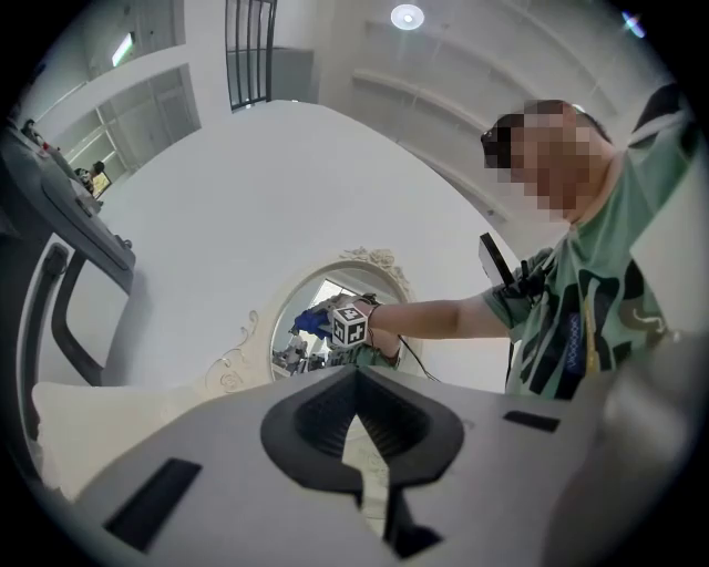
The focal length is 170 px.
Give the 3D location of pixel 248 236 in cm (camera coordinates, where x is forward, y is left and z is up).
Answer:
(57.7, 41.5, 18.3)

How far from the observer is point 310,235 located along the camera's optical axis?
641 millimetres

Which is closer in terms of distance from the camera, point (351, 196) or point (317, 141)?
point (351, 196)

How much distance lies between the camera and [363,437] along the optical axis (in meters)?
0.395

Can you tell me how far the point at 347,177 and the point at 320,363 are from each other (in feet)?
3.115

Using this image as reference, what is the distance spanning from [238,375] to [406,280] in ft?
2.155

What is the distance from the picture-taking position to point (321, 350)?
1.732 feet

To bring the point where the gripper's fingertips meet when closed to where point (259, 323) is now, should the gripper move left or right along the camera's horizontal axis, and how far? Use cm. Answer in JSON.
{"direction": "left", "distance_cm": 30.0}

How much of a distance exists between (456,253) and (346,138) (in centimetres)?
126.1

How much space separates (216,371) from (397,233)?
0.885m

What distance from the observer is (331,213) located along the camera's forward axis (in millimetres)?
717

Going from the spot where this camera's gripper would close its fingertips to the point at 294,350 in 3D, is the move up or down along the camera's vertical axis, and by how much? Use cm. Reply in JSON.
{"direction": "down", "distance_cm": 16.4}

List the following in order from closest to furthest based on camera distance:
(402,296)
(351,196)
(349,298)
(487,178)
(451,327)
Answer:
1. (451,327)
2. (349,298)
3. (402,296)
4. (351,196)
5. (487,178)

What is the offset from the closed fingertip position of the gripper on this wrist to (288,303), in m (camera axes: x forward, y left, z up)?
(0.429, 0.232, -0.017)

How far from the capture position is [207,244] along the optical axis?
1.732 feet

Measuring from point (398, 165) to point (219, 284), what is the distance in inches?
54.05

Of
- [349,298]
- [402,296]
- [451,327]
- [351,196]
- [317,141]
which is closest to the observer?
[451,327]

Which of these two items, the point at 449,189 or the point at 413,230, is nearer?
the point at 413,230

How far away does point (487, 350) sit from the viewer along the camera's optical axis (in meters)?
0.655

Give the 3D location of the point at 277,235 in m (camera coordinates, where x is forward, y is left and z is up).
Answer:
(0.605, 0.302, 0.187)

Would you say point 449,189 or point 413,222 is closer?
point 413,222

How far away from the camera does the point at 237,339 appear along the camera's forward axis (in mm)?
433

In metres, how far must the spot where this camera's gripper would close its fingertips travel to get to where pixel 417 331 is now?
0.322

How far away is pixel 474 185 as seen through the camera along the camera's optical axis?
352.3cm

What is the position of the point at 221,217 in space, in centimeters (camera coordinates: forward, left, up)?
(58.4, 58.0, 28.5)

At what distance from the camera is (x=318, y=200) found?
2.397ft

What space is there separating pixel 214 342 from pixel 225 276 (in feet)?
0.744
